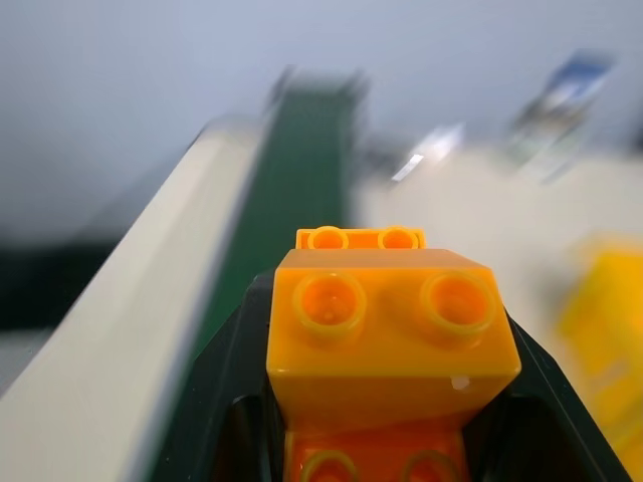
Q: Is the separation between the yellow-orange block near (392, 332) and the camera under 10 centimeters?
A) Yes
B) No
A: A) Yes
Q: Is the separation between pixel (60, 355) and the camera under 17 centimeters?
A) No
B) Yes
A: A) No
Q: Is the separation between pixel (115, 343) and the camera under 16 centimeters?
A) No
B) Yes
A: A) No
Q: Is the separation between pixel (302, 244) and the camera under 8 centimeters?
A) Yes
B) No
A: B) No
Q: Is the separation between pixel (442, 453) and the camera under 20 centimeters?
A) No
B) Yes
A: B) Yes
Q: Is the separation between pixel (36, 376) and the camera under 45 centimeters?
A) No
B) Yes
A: B) Yes
